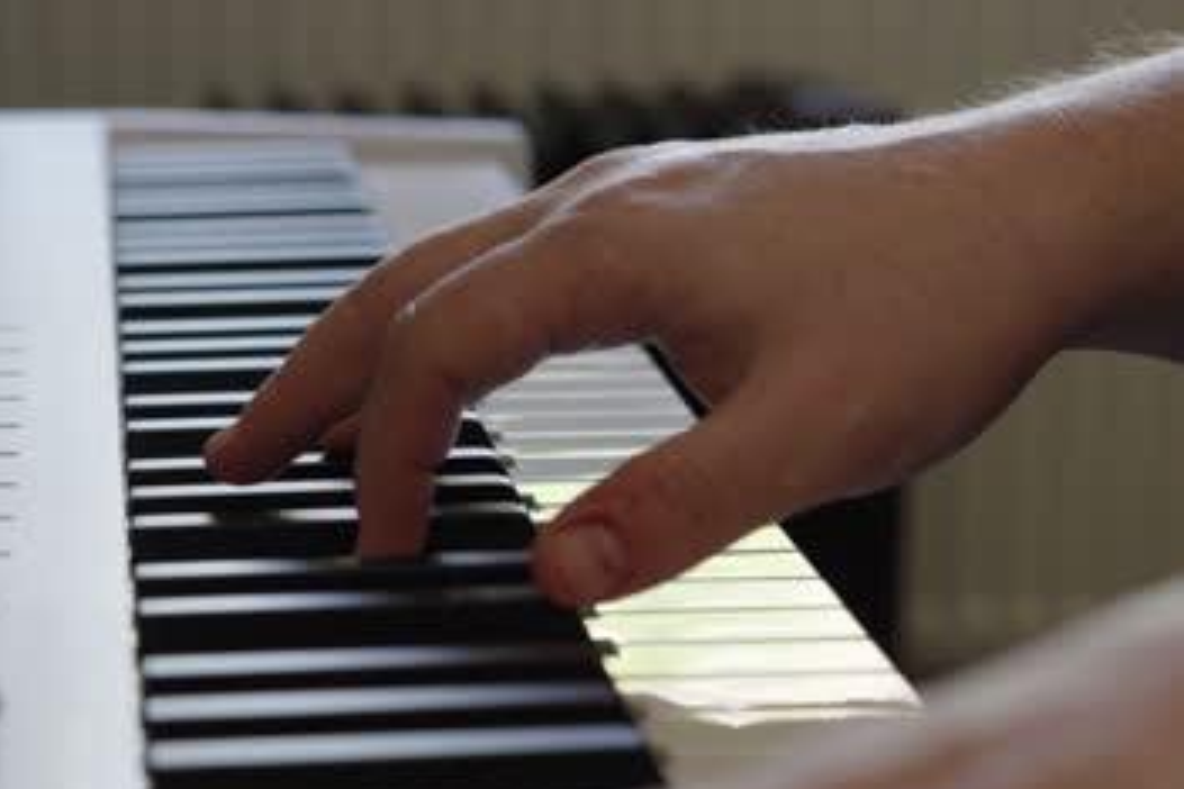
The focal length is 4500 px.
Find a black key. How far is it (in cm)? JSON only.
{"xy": [399, 770], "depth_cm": 82.4}
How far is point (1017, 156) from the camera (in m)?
1.028
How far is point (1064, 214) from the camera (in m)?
1.014
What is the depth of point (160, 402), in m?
1.067
